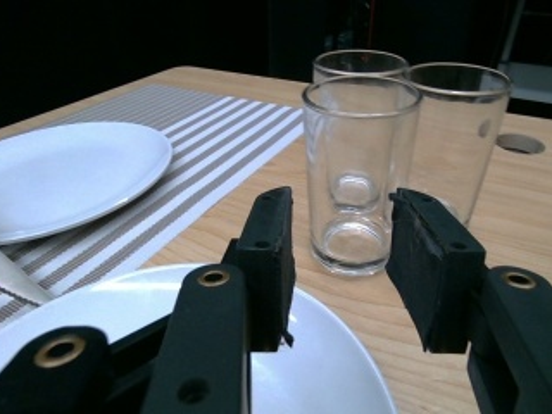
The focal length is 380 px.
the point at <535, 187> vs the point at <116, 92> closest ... The point at <535, 187>
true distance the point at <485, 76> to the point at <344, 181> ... 12 centimeters
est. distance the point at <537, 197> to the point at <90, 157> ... 41 centimeters
